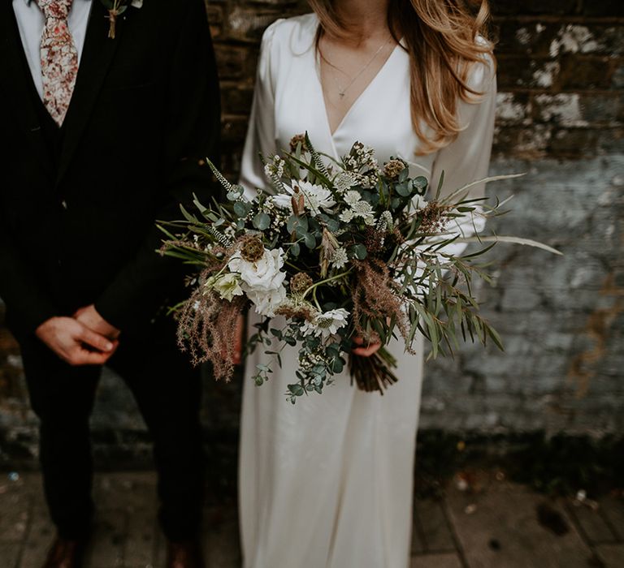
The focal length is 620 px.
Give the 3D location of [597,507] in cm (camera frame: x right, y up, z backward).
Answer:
(138, -108, -298)

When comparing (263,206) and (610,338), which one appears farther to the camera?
(610,338)

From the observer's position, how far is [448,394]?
303 centimetres

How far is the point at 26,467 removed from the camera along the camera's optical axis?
120 inches

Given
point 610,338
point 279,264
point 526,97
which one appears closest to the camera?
point 279,264

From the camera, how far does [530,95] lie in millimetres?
2393

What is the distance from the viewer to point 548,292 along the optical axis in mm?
2779

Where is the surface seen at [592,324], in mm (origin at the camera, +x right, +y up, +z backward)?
(1299, -186, -2854)

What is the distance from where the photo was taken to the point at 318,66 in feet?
6.30

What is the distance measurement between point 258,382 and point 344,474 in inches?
37.5

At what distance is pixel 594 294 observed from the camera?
9.14 ft

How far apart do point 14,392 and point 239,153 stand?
1.57 m

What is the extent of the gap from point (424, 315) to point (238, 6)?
145 cm

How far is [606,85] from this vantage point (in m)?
2.38

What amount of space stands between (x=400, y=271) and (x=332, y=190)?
0.85 feet

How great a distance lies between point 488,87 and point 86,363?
1530 mm

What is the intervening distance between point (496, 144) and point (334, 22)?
36.5 inches

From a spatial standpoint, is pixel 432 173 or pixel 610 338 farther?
pixel 610 338

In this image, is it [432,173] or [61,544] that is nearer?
[432,173]

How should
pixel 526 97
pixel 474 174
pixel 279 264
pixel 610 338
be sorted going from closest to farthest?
pixel 279 264 → pixel 474 174 → pixel 526 97 → pixel 610 338

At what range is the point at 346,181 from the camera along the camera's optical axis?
4.76ft

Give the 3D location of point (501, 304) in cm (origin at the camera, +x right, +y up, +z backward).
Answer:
(86, -9, -279)

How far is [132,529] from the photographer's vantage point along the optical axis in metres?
2.79
